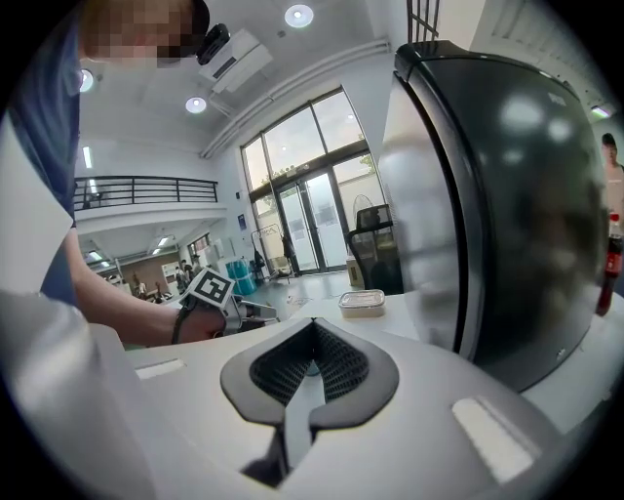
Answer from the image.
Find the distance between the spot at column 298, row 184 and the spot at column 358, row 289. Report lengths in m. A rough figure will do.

2.76 m

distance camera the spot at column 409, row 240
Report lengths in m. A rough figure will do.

0.27 m

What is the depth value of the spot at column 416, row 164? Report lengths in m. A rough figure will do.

0.15 m

